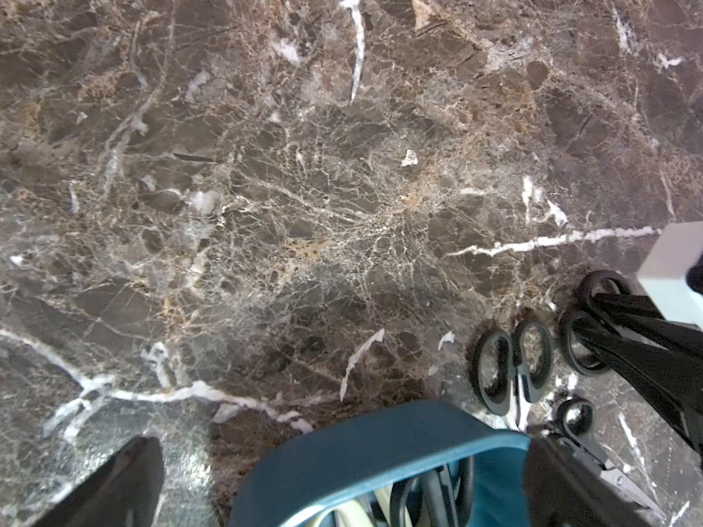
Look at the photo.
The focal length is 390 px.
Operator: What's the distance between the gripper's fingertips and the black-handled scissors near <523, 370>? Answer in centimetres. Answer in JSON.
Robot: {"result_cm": 19}
